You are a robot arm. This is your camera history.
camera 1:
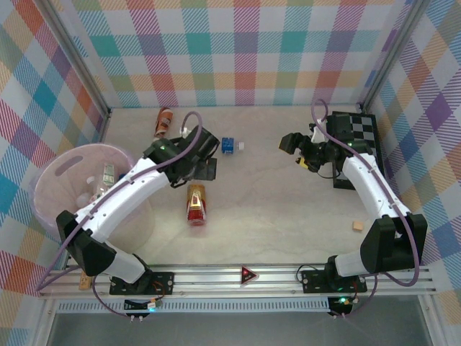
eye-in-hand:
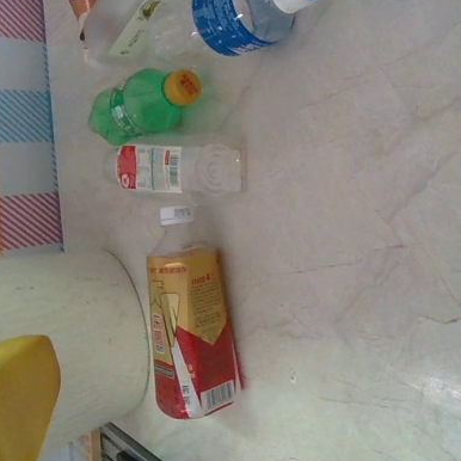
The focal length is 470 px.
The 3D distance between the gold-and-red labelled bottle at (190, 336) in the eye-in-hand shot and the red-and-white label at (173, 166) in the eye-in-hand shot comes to 14.5 cm.
